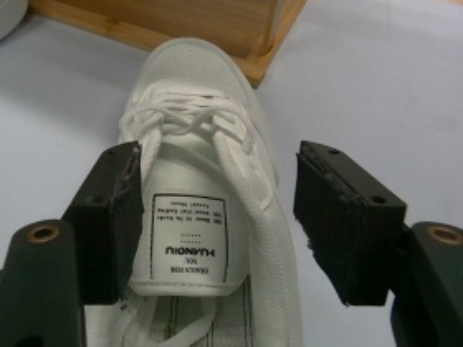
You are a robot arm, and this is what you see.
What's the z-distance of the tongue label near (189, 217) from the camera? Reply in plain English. Seen from the camera, the tongue label near (189, 217) lies at a depth of 16.8 centimeters.
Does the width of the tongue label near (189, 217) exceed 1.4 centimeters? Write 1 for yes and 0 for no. 1
